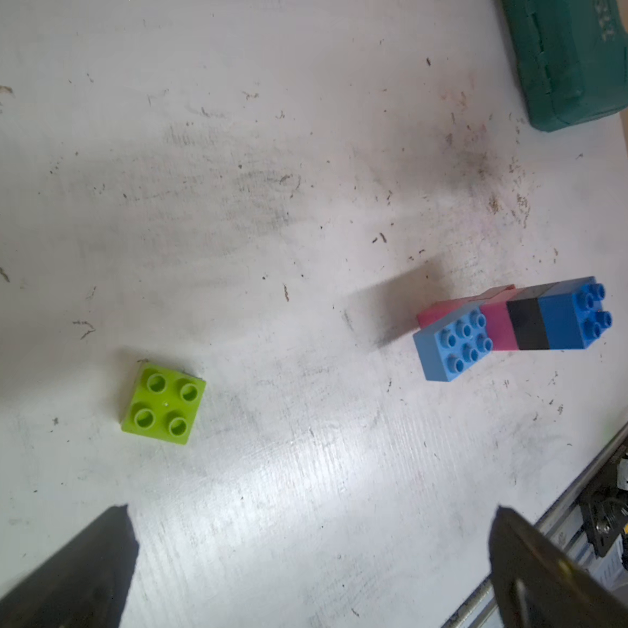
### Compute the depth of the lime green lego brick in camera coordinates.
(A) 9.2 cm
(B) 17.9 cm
(B)

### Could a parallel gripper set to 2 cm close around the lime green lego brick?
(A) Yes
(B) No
(B)

